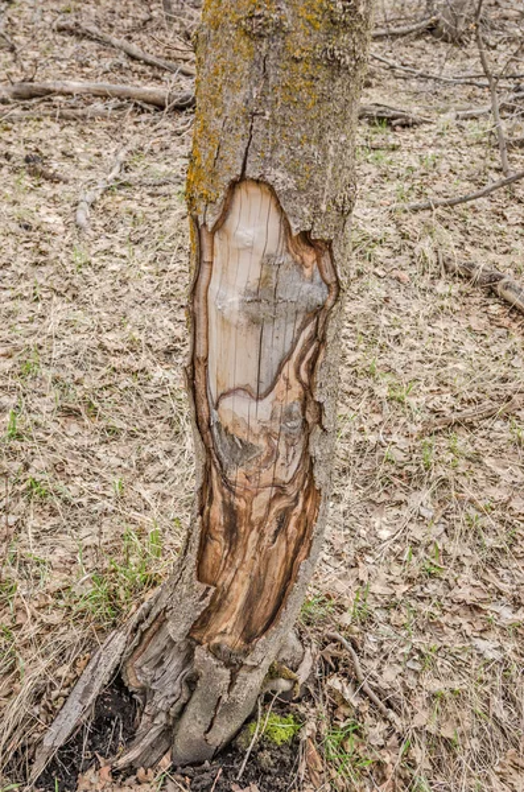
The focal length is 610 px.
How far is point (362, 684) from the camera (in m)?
2.396
